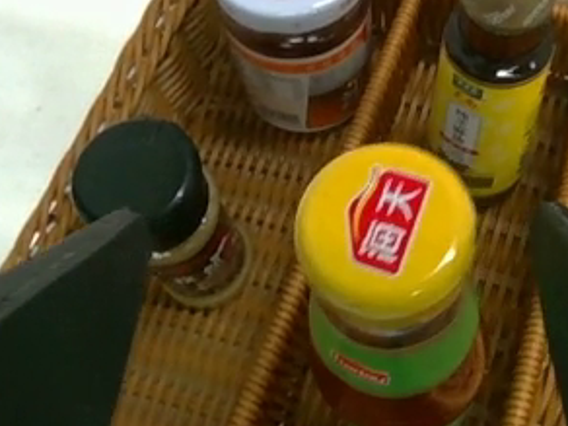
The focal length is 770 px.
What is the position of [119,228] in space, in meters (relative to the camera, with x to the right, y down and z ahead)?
(-0.029, 0.002, 0.140)

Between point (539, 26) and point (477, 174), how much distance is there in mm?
86

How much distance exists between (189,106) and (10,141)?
9.3cm

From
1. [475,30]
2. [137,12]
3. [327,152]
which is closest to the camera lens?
[475,30]

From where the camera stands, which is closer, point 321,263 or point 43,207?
point 321,263

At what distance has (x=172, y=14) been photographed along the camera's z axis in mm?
331

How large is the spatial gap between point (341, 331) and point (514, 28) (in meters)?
0.10

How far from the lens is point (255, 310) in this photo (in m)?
0.33

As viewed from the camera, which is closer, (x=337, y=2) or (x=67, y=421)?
(x=67, y=421)

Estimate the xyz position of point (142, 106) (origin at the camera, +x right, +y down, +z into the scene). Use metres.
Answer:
(-0.059, -0.046, 0.329)

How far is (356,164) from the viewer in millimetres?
182

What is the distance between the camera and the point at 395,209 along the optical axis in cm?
17.6

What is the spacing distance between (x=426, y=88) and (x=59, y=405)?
27.8cm

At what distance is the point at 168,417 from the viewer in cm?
32.1

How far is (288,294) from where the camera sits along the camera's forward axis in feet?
0.91

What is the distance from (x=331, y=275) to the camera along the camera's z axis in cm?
17.4

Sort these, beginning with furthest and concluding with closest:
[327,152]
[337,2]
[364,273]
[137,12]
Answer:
[137,12] > [327,152] > [337,2] > [364,273]

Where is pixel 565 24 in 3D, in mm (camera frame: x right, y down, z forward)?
(118, -79, 306)

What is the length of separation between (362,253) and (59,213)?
165mm

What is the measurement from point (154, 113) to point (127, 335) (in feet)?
0.68

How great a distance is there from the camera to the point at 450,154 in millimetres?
297

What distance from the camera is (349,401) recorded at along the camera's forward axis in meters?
0.23

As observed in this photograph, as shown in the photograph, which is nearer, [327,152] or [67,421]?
[67,421]
